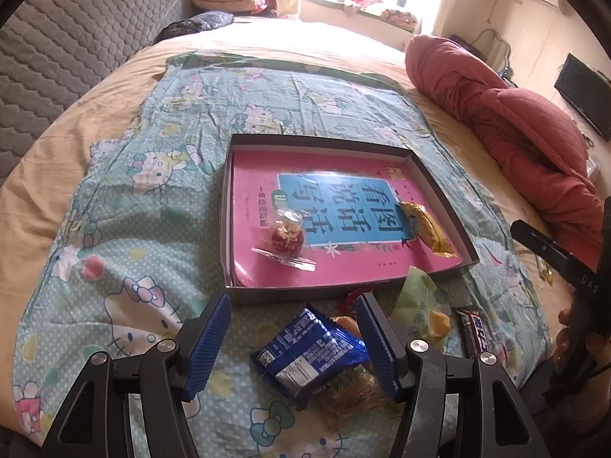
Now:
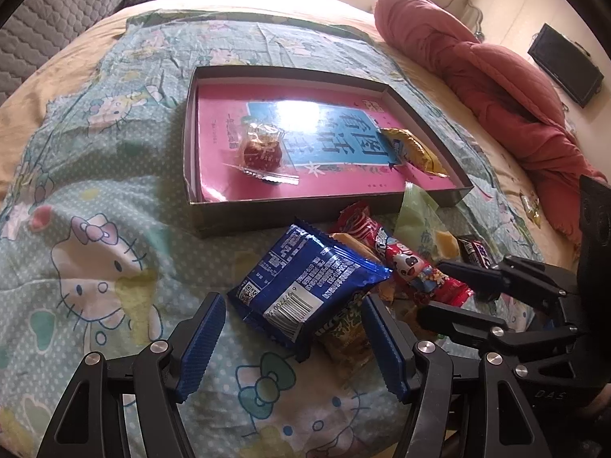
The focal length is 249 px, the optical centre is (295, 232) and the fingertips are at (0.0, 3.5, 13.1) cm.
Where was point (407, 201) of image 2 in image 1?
[407, 286]
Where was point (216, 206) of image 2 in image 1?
[246, 290]
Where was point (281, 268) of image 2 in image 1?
[292, 343]
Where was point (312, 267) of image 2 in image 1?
[315, 346]
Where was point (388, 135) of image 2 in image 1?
[405, 210]
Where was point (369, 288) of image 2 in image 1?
[355, 365]
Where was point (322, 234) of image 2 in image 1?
[327, 318]
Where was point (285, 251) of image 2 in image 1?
[297, 330]
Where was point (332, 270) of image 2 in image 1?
[329, 350]
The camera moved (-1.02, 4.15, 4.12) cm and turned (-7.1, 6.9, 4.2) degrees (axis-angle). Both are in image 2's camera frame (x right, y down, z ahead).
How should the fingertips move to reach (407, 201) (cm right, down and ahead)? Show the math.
In image 1: (407, 286)
Lens distortion: too large to triangulate
Depth by eye ~ 18.8 cm
Right of the camera ~ 9.2 cm
Down from the camera ~ -2.5 cm
From the fingertips = (right, down, depth) - fingertips = (9.2, -2.5, 18.8) - (0.0, 3.5, 13.1) = (9.2, -6.0, 5.7) cm
Between the fingers? no
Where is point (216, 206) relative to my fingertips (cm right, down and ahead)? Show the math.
In image 1: (246, 290)
Lens distortion: small
With the camera's turn undone = (246, 290) rotated by (7.1, -6.9, -4.2) degrees = (219, 264)
Parallax in y = 264 - 206 = 58 px
Pixels from centre = 264 - 232 = 32 px
Depth = (focal length * move down - pixels from centre * move ahead) / parallax = (249 * 4.15 - 32 * 4.12) / 58 = (1033.35 - 131.84) / 58 = 901.51 / 58 = 15.5 cm
Right of the camera ~ -5.1 cm
Down from the camera ~ -1.7 cm
From the fingertips = (right, down, depth) - fingertips = (-5.1, -1.7, 15.5) - (0.0, 3.5, 13.1) = (-5.1, -5.2, 2.4) cm
Between the fingers? no
